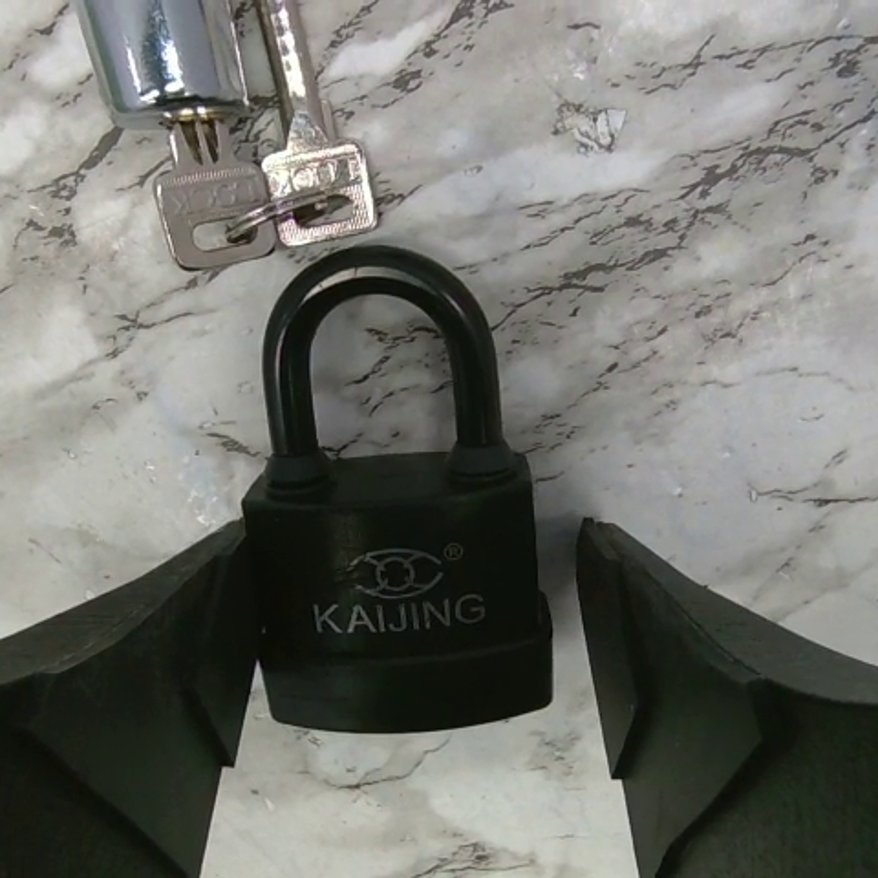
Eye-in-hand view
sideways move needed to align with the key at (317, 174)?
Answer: 0.7in left
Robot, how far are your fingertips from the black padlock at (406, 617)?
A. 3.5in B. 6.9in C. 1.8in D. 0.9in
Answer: D
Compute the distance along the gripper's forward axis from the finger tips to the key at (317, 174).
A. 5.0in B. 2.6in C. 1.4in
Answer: C
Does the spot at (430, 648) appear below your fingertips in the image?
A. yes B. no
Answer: A
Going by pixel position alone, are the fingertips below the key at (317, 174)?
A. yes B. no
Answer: A
